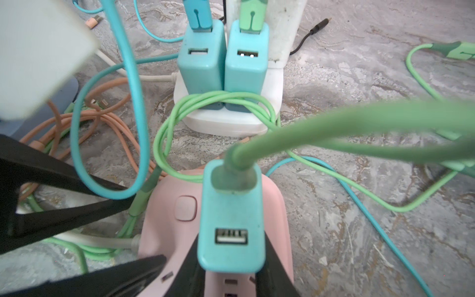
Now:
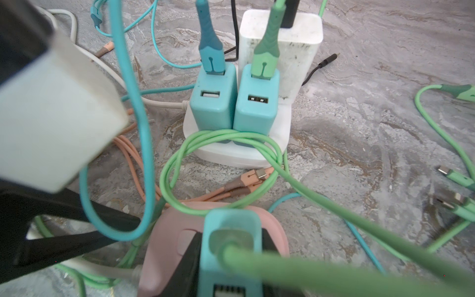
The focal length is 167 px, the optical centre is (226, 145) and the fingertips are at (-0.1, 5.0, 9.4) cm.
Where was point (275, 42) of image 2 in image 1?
out of view
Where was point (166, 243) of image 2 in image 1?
[163, 211]
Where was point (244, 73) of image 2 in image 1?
[232, 29]
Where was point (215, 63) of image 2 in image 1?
[201, 17]
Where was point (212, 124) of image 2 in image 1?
[202, 85]
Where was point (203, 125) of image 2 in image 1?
[193, 87]
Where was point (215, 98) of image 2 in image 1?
[203, 55]
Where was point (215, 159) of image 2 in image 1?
[209, 129]
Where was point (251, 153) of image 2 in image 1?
[244, 118]
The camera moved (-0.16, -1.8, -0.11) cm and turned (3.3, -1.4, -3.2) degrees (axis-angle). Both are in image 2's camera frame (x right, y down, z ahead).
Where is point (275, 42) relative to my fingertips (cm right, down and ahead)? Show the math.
Same point in image 1: out of view, so can't triangulate
Depth: about 8.8 cm
Right of the camera: about 2.6 cm
Down from the camera: about -5.1 cm
From the fingertips = (right, down, depth) - fingertips = (2.6, -5.1, 8.8) - (-0.1, 5.0, 9.4) = (2.7, -10.1, -0.6) cm
Would closing now pinch that exact spot? no
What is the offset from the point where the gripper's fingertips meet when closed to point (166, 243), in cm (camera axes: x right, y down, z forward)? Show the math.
Same point in image 1: (163, 211)
Lens distortion: small
Corrected for the turn = (163, 211) rotated by (-3.3, 1.4, 3.2) degrees = (162, 218)
Disparity in y = 218 - 243 = -25 px
Pixels from centre = 218 - 145 = 73 px
Depth = (focal length * move down - pixels from centre * move ahead) / disparity = (167 * (-1.8) - 73 * (-0.11)) / (-25) = (-300.6 - (-8.03)) / (-25) = -292.57 / (-25) = 11.7 cm
Right of the camera: about -4.2 cm
Down from the camera: about 6.5 cm
From the fingertips = (right, down, depth) - fingertips = (-4.2, 6.5, 11.7) - (-0.1, 5.0, 9.4) = (-4.1, 1.5, 2.3) cm
Would closing now pinch that exact spot? no
